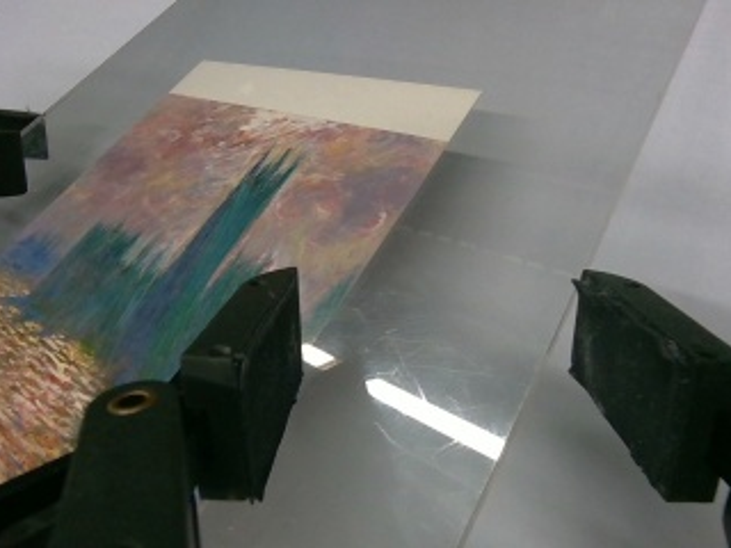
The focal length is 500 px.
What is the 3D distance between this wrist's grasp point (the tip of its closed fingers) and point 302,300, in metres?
0.032

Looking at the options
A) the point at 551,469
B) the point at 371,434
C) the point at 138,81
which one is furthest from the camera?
the point at 138,81

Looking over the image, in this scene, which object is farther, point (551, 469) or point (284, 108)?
point (284, 108)

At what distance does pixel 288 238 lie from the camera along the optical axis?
0.134 metres

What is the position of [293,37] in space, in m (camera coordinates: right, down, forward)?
(-0.034, -0.114, 0.240)

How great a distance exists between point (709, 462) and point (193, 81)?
213mm

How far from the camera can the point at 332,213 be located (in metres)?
0.135

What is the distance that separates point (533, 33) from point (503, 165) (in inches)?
2.34

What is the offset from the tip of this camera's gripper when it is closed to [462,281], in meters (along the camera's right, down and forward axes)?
(0.014, -0.004, 0.038)

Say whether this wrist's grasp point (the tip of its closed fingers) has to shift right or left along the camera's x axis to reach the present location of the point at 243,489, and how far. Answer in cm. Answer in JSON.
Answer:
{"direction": "left", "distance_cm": 3.3}

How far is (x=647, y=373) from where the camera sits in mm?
71

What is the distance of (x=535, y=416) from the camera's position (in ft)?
0.409

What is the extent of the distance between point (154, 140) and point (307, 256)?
9.8cm

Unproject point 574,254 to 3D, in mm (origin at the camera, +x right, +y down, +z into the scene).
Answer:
(60, -6, 138)

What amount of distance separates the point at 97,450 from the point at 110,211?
13.1 centimetres

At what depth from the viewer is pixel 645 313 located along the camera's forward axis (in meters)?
0.075

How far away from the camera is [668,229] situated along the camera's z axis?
0.427ft

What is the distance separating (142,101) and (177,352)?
19.9cm

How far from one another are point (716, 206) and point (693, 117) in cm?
3.1

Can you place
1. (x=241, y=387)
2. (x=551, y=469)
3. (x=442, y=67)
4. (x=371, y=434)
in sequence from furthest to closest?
(x=442, y=67) > (x=371, y=434) > (x=551, y=469) > (x=241, y=387)

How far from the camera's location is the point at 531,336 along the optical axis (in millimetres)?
134

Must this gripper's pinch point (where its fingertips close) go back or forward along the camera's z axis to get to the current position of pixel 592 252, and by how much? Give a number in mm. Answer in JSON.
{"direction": "forward", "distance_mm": 25}

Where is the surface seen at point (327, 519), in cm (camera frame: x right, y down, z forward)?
(-1.0, 6.7, 13.5)

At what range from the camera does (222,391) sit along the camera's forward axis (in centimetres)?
6.6

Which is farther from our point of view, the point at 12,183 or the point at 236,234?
the point at 12,183

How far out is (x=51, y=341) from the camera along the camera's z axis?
0.142 metres

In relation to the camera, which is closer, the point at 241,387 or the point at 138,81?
the point at 241,387
